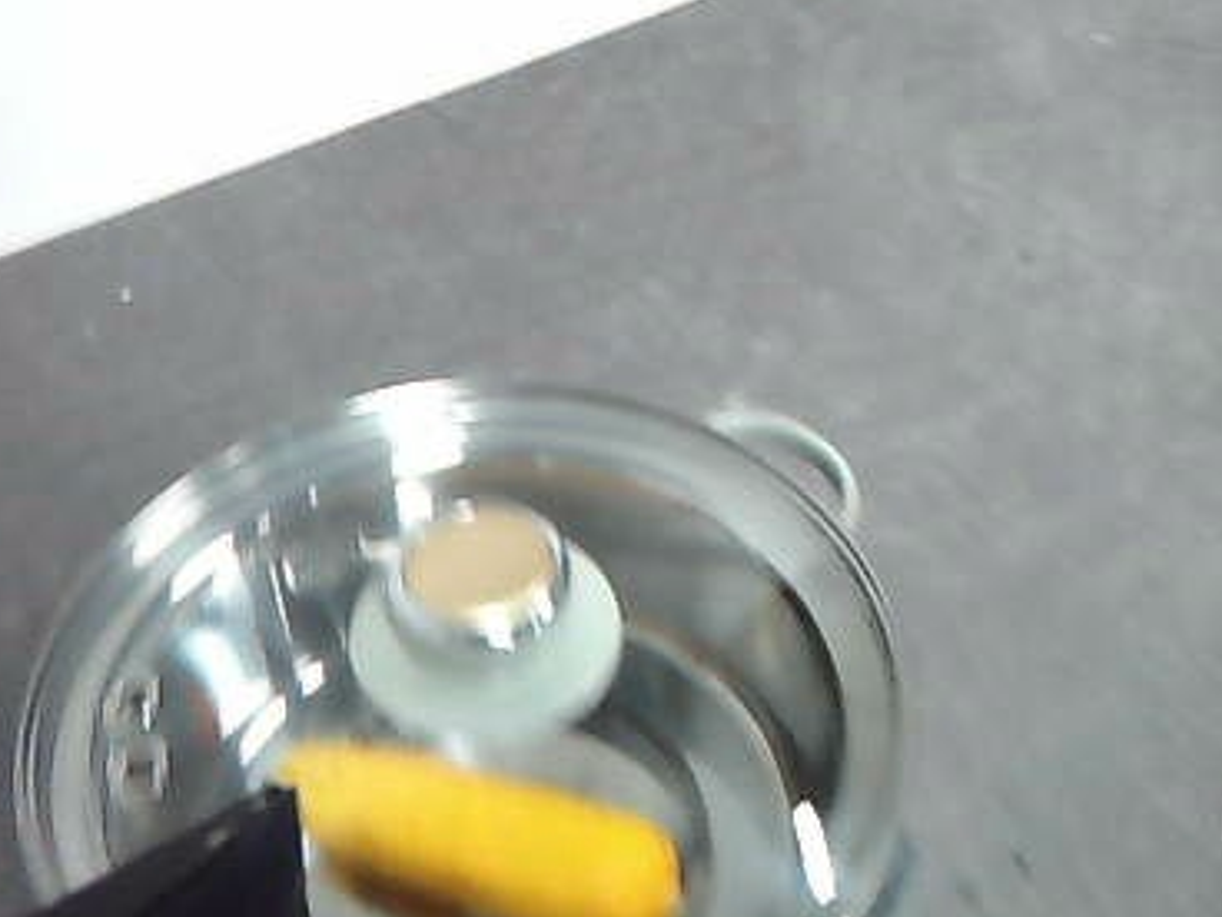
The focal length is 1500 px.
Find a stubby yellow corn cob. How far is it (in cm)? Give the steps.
Position in the image: (579, 872)
Edges: (277, 771), (676, 910)
Size in pixels = sqrt((676 - 277)^2 + (910 - 771)^2) = 423 px
True size: about 13.6 cm
Distance = focal length * true size / size in pixels = 1500 * 13.6 / 423 = 48.2 cm
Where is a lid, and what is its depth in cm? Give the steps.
Position in the image: (549, 586)
Edges: (21, 750), (891, 750)
Size in pixels = 891 - 21 = 870 px
True size: about 23.5 cm
Distance = focal length * true size / size in pixels = 1500 * 23.5 / 870 = 40.5 cm
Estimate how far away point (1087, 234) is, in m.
0.791
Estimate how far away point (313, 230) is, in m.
0.748
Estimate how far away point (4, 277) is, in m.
0.715
